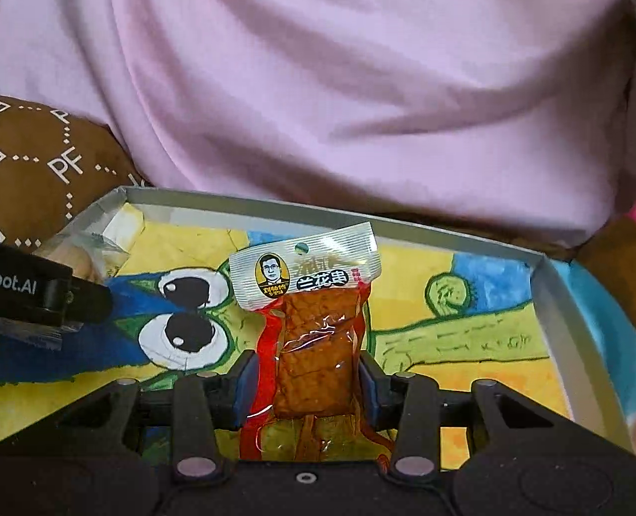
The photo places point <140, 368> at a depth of 176 mm.
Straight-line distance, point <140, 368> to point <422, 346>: 159 mm.
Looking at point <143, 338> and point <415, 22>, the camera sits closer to point <143, 338>.
